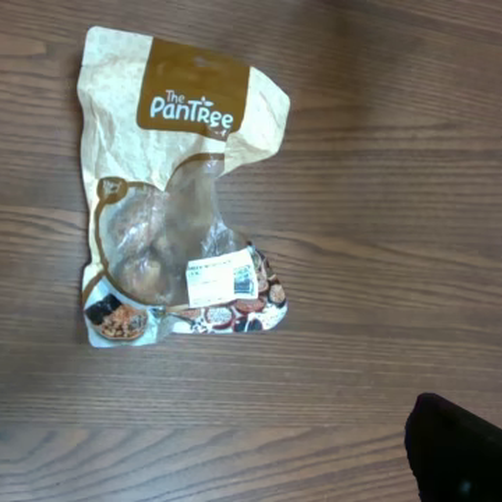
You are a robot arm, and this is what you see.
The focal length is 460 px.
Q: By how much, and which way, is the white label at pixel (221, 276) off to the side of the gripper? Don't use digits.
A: two centimetres to the right
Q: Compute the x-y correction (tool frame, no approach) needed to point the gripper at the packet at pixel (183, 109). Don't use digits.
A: zero centimetres to the left and three centimetres up
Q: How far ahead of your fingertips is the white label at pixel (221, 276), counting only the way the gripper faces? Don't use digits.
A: twenty centimetres
